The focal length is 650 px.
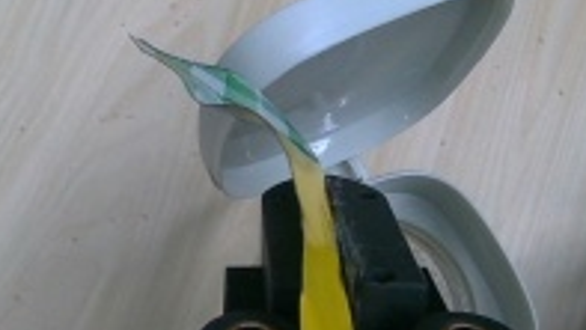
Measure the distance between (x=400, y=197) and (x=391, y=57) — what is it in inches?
2.07

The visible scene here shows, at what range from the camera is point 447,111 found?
0.326 metres

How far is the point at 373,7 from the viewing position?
0.122m

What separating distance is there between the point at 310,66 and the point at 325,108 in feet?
0.123

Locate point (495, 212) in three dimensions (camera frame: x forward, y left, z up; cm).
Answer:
(31.2, -9.6, -2.3)

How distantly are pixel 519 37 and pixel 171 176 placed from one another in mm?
197

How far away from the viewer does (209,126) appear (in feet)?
0.435

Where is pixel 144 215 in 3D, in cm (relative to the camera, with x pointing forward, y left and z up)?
(28.2, 6.6, -2.3)

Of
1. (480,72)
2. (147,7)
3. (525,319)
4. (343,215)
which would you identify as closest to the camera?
(343,215)

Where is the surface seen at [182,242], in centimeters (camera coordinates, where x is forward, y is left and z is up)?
(28.1, 4.9, -3.4)

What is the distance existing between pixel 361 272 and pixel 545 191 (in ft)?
0.865

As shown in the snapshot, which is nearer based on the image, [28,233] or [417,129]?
[28,233]

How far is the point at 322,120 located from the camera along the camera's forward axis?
0.179 m

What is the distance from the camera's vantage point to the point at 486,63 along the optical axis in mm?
339

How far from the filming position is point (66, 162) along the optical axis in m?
0.284

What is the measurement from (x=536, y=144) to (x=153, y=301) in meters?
0.202

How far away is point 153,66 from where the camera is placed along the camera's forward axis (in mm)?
306

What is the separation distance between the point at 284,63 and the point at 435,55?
0.066 meters

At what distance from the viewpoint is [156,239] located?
27.9 centimetres

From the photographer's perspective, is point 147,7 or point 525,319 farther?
point 147,7

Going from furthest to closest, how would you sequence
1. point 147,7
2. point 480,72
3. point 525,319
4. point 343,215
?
point 480,72 → point 147,7 → point 525,319 → point 343,215

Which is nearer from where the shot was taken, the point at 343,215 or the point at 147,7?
the point at 343,215

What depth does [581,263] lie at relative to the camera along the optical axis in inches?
12.28
